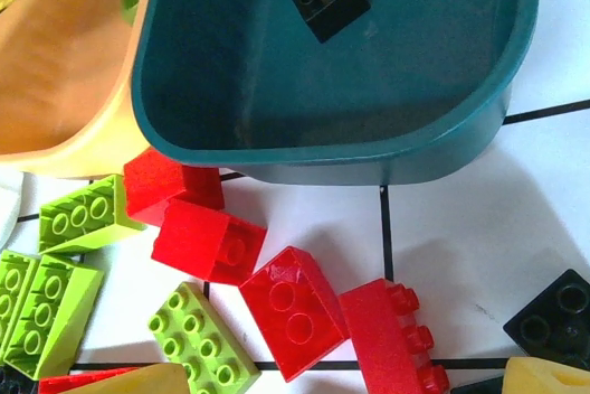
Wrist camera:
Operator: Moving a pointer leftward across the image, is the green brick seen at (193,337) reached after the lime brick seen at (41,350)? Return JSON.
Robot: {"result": "no"}
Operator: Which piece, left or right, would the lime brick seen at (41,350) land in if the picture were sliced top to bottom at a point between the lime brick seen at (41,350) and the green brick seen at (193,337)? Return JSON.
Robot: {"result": "left"}
